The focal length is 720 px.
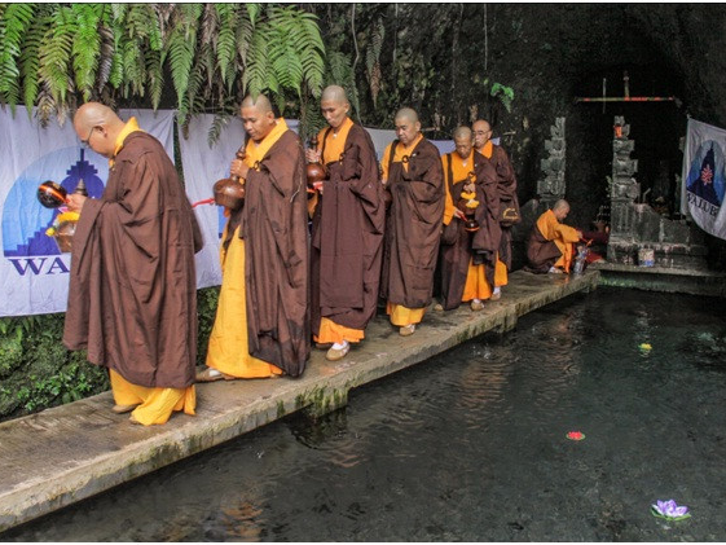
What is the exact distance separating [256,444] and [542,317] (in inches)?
194

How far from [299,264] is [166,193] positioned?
114 centimetres

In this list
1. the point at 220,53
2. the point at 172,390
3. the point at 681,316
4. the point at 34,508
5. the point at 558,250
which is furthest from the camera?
the point at 558,250

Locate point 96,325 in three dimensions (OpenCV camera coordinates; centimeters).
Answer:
(-150, 30, 408)

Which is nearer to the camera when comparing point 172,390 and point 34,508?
point 34,508

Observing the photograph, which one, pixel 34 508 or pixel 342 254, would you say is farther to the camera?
pixel 342 254

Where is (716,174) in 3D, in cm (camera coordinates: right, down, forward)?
(453, -126, 915)

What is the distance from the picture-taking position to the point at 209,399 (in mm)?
4806

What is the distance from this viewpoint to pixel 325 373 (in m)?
5.40

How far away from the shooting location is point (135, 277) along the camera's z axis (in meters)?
4.08

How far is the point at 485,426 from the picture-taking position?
5159 mm

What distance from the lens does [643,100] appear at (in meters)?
13.3

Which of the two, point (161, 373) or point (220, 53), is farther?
point (220, 53)

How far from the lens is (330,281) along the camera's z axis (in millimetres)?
5815

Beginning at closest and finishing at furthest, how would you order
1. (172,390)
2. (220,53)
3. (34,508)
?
1. (34,508)
2. (172,390)
3. (220,53)

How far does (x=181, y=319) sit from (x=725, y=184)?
742cm

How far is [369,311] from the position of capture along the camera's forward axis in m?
5.88

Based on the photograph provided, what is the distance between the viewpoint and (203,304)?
6192 millimetres

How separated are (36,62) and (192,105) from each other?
1.24 meters

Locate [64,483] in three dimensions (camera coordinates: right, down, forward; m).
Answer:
(-1.54, 1.09, 3.76)

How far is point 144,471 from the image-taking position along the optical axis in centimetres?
415

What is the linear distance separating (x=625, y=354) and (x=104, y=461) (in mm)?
5015

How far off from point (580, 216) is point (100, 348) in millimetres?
11480
